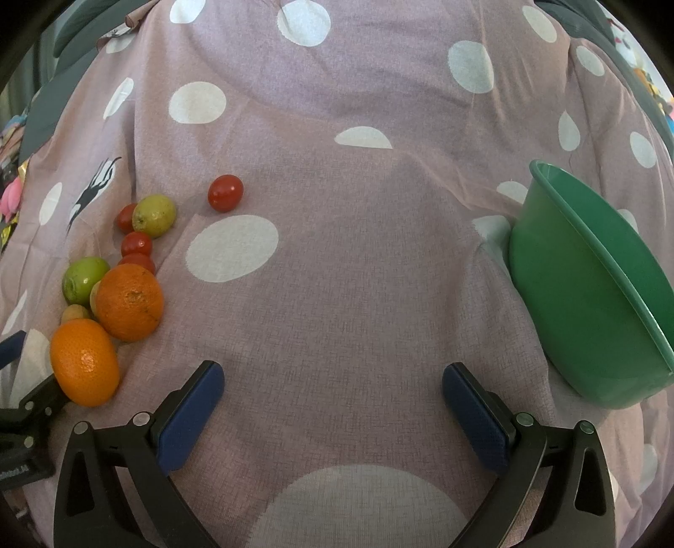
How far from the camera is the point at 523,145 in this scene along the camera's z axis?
9.49 inches

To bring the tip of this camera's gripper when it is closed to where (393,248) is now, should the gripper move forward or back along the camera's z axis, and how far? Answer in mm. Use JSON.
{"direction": "forward", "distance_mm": 28}

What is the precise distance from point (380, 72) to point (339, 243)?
0.710 ft

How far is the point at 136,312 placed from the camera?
9.6cm

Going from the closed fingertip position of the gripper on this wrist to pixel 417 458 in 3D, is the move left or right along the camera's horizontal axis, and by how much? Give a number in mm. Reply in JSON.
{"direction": "right", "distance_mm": 28}

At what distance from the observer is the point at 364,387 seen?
101 mm

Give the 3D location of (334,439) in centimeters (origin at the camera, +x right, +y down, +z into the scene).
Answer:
(0.0, 5.5, 8.4)

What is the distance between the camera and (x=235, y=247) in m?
0.16

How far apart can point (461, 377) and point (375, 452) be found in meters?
0.04

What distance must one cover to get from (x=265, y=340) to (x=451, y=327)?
0.09 meters

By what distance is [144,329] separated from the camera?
10.2 cm

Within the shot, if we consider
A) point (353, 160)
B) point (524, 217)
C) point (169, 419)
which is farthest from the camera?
point (353, 160)

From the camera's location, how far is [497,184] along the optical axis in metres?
0.26

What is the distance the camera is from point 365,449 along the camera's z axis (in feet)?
0.26

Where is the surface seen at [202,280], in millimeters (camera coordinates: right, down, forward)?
(-80, -5, 141)

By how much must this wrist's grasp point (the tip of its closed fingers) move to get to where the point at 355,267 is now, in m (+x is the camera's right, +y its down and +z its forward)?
(0.010, -0.049, 0.021)

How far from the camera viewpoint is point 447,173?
25.1cm

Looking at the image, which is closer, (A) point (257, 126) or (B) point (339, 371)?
(B) point (339, 371)

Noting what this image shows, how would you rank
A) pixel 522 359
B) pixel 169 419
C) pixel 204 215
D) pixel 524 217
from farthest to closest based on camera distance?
pixel 204 215, pixel 524 217, pixel 522 359, pixel 169 419

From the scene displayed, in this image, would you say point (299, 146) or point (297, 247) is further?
point (299, 146)

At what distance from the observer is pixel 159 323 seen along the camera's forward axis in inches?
4.64

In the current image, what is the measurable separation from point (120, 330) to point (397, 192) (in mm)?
201

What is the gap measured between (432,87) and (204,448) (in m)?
0.36

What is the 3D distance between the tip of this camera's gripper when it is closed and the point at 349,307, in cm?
2.8

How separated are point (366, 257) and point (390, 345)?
6.0 cm

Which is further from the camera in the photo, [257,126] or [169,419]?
[257,126]

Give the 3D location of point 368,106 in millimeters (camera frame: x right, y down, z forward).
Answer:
(37, -204, 238)
